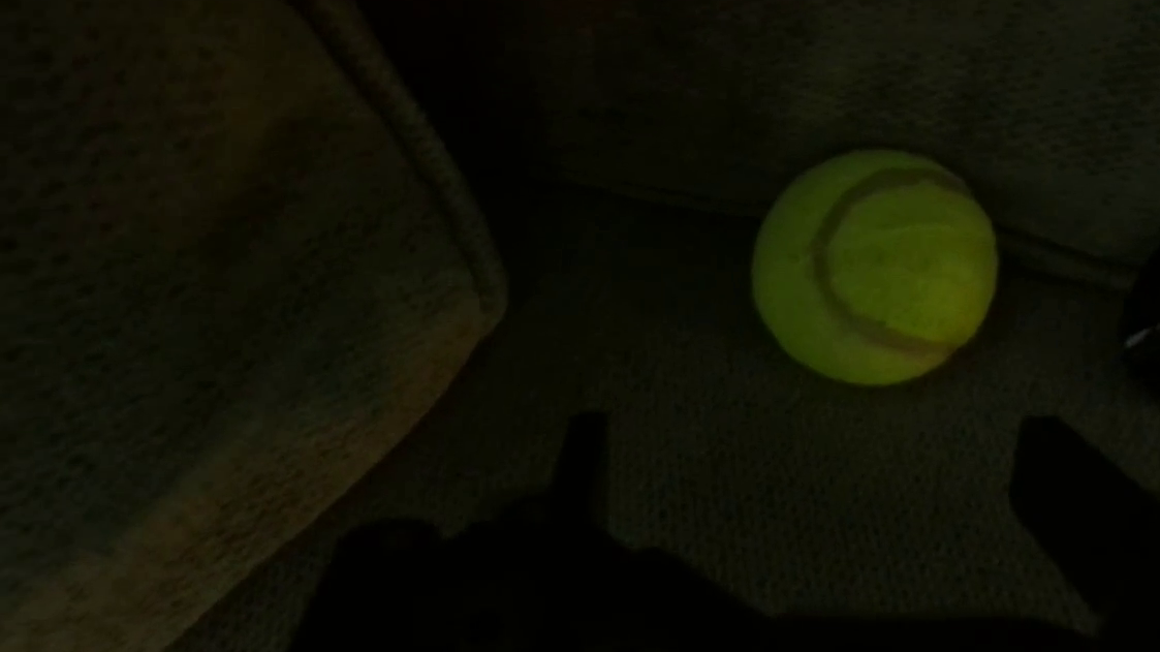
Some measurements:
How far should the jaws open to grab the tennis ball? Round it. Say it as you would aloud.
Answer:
Six centimetres
